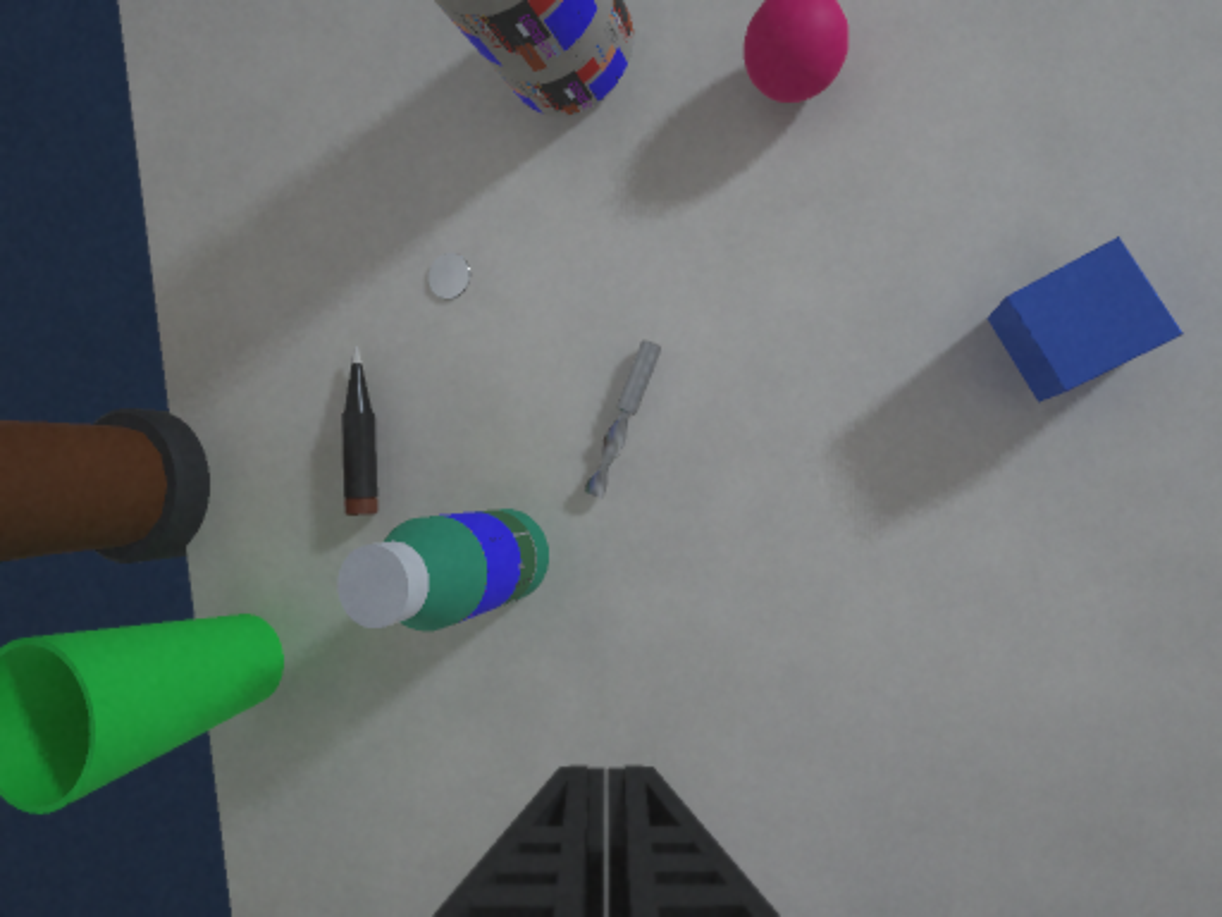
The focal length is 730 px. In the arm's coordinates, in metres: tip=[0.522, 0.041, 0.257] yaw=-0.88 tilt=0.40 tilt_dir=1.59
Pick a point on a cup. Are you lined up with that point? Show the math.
Cup: at (127, 700)
Going straight down, the gripper lands at: (768, 581)
Error right in the image ~ -0.256 m
Error up in the image ~ -0.049 m
Image right, in the arm's axes = (cos(yaw), sin(yaw)) = (cos(-0.88), sin(-0.88)) = (0.637, -0.771)
Image up, in the arm's axes = (-sin(yaw), cos(yaw)) = (0.771, 0.637)
Move = error right * image right + error up * image up = -0.256 * (0.637, -0.771) + (-0.049) * (0.771, 0.637) = (-0.201, 0.166) m
Goal = tip + move = (0.522, 0.041) + (-0.201, 0.166) = (0.321, 0.207) m
Distance to move = sqrt((-0.201)**2 + 0.166**2) = 0.261 m
Lined up (within 0.02 m)? 0.261 >= 0.02, so no
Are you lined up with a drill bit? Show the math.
Drill bit: at (626, 409)
Going straight down, the gripper lands at: (768, 581)
Error right in the image ~ -0.063 m
Error up in the image ~ 0.077 m
Image right, in the arm's axes = (cos(yaw), sin(yaw)) = (cos(-0.88), sin(-0.88)) = (0.637, -0.771)
Image up, in the arm's axes = (-sin(yaw), cos(yaw)) = (0.771, 0.637)
Move = error right * image right + error up * image up = -0.063 * (0.637, -0.771) + 0.077 * (0.771, 0.637) = (0.019, 0.098) m
Goal = tip + move = (0.522, 0.041) + (0.019, 0.098) = (0.541, 0.139) m
Distance to move = sqrt(0.019**2 + 0.098**2) = 0.100 m
Lined up (within 0.02 m)? 0.100 >= 0.02, so no
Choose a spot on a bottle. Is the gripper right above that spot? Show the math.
Bottle: at (445, 569)
Going straight down, the gripper lands at: (768, 581)
Error right in the image ~ -0.111 m
Error up in the image ~ 0.011 m
Image right, in the arm's axes = (cos(yaw), sin(yaw)) = (cos(-0.88), sin(-0.88)) = (0.637, -0.771)
Image up, in the arm's axes = (-sin(yaw), cos(yaw)) = (0.771, 0.637)
Move = error right * image right + error up * image up = -0.111 * (0.637, -0.771) + 0.011 * (0.771, 0.637) = (-0.062, 0.093) m
Goal = tip + move = (0.522, 0.041) + (-0.062, 0.093) = (0.460, 0.134) m
Distance to move = sqrt((-0.062)**2 + 0.093**2) = 0.112 m
Lined up (within 0.02 m)? 0.112 >= 0.02, so no
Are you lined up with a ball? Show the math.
Ball: at (795, 48)
Going straight down, the gripper lands at: (768, 581)
Error right in the image ~ 0.014 m
Error up in the image ~ 0.215 m
Image right, in the arm's axes = (cos(yaw), sin(yaw)) = (cos(-0.88), sin(-0.88)) = (0.637, -0.771)
Image up, in the arm's axes = (-sin(yaw), cos(yaw)) = (0.771, 0.637)
Move = error right * image right + error up * image up = 0.014 * (0.637, -0.771) + 0.215 * (0.771, 0.637) = (0.175, 0.126) m
Goal = tip + move = (0.522, 0.041) + (0.175, 0.126) = (0.697, 0.167) m
Distance to move = sqrt(0.175**2 + 0.126**2) = 0.216 m
Lined up (within 0.02 m)? 0.216 >= 0.02, so no
